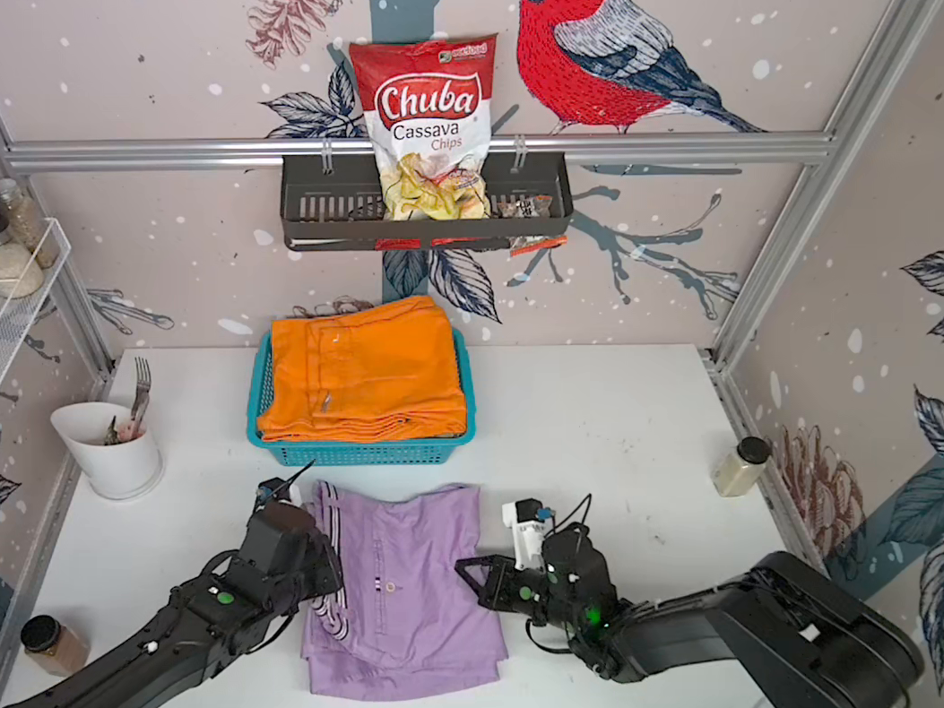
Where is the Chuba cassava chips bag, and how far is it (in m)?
(426, 99), 0.814 m
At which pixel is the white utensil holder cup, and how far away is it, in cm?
(118, 455), 95.8 cm
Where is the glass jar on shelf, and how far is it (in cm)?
(24, 215), 86.5 cm
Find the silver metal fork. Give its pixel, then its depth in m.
(140, 401), 1.031 m
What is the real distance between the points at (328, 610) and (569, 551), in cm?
29.9
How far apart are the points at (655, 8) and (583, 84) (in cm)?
12.0
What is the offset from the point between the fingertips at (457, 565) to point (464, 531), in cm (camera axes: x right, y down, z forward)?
1.2, -4.3, 1.8
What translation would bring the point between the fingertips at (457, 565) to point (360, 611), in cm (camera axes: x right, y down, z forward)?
-13.4, 5.0, -4.9
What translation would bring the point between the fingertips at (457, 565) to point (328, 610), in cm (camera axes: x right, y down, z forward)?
-17.2, 3.2, -10.5
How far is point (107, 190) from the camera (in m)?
1.02
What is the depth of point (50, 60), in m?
0.87
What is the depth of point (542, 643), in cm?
79.8
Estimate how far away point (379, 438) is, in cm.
97.1
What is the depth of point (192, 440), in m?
1.11
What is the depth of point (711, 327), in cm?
124.4
